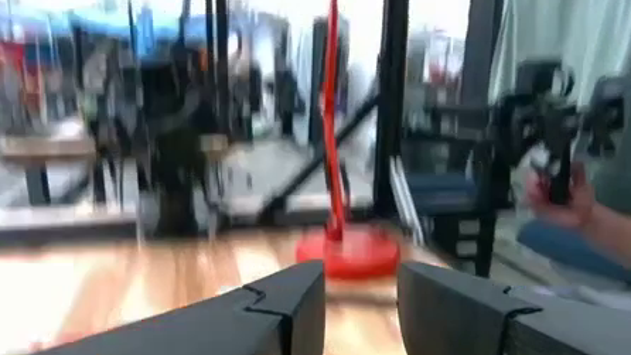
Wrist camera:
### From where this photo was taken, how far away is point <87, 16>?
394.3 cm

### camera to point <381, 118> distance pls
80.9 cm

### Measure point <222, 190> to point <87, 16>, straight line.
388.7 cm

